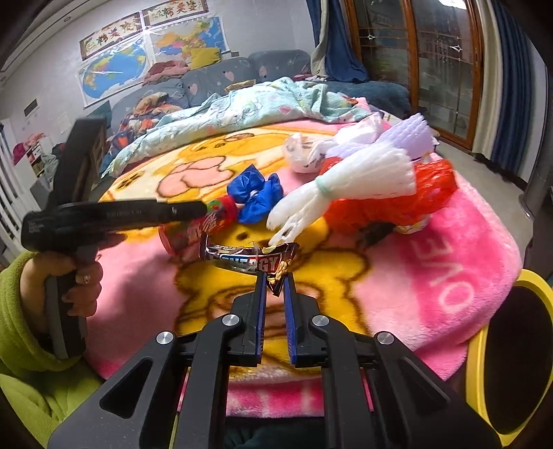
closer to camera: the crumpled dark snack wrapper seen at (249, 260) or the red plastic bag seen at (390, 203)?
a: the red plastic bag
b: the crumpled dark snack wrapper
b: the crumpled dark snack wrapper
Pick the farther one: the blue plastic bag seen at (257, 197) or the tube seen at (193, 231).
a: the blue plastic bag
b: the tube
a: the blue plastic bag
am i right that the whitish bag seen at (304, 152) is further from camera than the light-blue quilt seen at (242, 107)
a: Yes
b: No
b: No
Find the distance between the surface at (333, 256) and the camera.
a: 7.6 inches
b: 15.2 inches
a: 7.6 inches
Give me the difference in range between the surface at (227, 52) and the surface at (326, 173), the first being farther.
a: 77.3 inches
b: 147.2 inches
a: 77.3 inches
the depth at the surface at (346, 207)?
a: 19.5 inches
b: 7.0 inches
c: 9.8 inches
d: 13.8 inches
b: 7.0 inches
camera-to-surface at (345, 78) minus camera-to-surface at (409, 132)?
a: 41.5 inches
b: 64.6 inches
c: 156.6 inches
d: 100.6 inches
b: 64.6 inches
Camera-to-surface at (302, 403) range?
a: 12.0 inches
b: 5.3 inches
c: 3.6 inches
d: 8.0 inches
b: 5.3 inches
